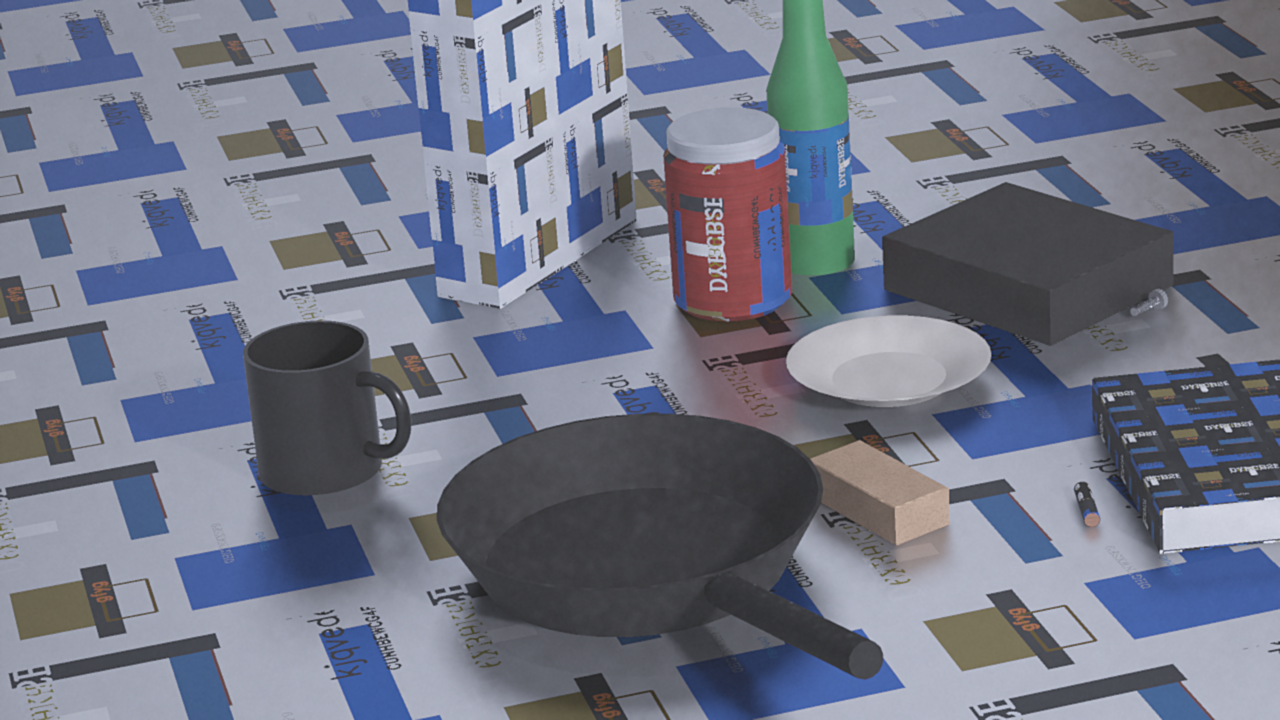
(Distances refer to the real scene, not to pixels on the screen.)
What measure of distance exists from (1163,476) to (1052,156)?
2.093 ft

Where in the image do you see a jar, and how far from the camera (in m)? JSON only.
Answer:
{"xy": [727, 214], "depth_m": 2.300}

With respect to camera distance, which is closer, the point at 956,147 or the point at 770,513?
the point at 770,513

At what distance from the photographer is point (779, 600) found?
6.027 ft

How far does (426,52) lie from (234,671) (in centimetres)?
58.5

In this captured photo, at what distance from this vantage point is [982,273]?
2290mm

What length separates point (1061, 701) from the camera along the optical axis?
5.991 ft

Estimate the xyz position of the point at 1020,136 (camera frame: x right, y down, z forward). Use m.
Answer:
(0.312, -0.183, 2.642)

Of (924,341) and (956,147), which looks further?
(956,147)

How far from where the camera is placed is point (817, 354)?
2250 millimetres

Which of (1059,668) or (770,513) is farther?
(770,513)

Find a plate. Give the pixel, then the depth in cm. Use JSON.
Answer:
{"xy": [888, 359], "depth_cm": 225.3}

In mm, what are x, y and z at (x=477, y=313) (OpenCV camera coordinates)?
(-120, -34, 2386)

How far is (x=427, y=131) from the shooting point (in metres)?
2.361

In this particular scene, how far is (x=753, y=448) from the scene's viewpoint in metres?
2.069

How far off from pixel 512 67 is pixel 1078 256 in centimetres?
43.1

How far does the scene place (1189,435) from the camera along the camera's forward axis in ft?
6.735

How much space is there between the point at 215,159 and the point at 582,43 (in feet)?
1.448

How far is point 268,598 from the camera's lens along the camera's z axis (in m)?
2.003
